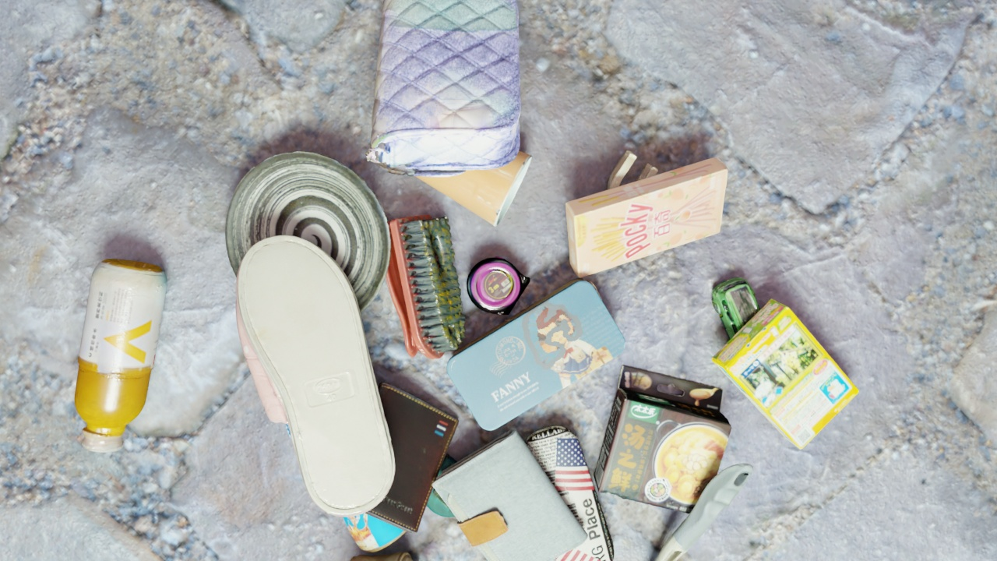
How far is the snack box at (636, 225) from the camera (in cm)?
70.0
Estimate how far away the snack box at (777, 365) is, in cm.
72.2
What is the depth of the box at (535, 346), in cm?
72.4
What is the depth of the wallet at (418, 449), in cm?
71.0
